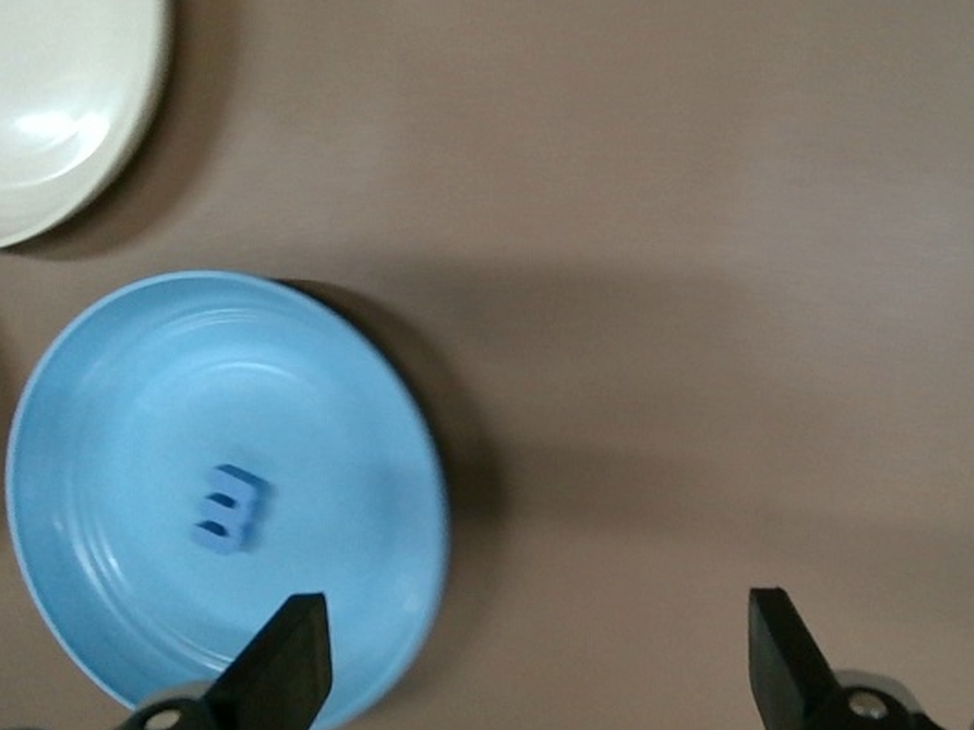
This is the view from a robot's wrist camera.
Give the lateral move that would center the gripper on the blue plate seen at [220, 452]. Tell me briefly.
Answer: Roughly 14.6 centimeters left.
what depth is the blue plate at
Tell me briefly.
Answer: Roughly 30.7 centimeters from the viewpoint.
